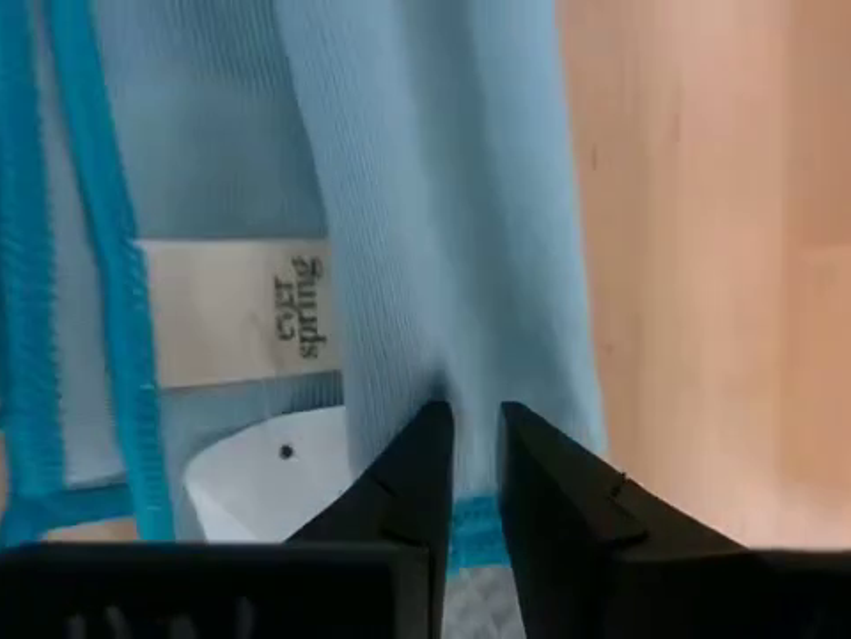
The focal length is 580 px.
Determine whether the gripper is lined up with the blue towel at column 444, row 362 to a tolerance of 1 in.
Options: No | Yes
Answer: Yes
